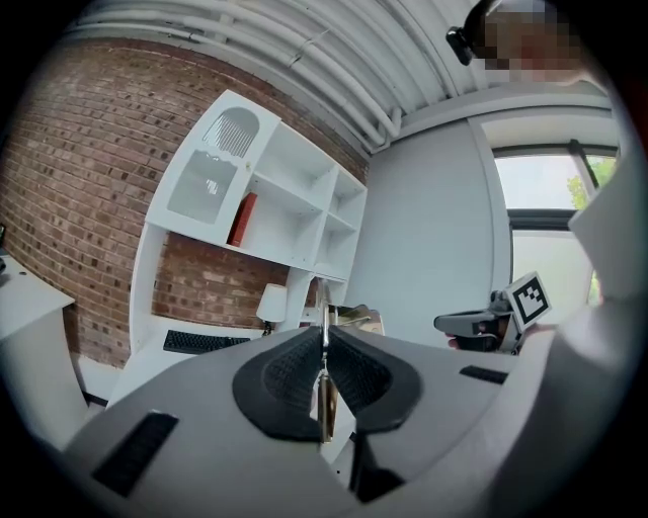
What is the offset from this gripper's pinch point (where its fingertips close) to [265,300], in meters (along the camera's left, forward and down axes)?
(0.300, 0.621, 0.176)

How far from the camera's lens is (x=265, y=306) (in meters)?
0.722

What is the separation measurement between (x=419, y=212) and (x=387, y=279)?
0.547 metres

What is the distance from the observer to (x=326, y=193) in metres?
0.810

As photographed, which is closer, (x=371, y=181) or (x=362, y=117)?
(x=362, y=117)

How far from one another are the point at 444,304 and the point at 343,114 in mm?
1570

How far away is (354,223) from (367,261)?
1.300 ft

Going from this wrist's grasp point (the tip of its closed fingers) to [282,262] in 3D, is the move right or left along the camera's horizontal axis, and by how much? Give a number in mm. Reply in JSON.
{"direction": "left", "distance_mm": 186}

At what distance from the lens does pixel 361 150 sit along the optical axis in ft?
4.706

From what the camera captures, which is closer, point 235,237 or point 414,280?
point 235,237

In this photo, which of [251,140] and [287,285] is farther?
[287,285]

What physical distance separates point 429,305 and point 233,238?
1.102 m

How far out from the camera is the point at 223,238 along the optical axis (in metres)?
0.486

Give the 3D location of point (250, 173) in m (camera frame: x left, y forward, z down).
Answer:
(0.285, 0.525, -0.324)

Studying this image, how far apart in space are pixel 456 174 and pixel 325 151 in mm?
1030

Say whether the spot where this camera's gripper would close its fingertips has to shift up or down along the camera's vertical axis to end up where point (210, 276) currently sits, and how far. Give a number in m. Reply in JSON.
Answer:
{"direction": "down", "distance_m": 0.059}

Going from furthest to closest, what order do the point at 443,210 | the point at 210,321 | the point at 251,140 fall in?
1. the point at 443,210
2. the point at 210,321
3. the point at 251,140

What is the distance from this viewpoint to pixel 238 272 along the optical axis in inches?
31.75

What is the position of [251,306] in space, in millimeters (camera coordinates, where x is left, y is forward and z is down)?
(438, 860, 308)

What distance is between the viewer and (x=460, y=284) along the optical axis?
685 mm

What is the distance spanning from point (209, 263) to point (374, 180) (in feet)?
5.085

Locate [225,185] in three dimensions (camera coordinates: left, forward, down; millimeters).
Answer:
(361, 478, -260)

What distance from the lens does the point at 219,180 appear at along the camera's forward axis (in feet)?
1.519

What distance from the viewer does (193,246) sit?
652mm

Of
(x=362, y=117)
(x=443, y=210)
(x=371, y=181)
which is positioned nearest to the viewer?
(x=443, y=210)

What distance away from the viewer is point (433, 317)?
0.749m

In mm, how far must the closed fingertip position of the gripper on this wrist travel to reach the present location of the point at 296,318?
695
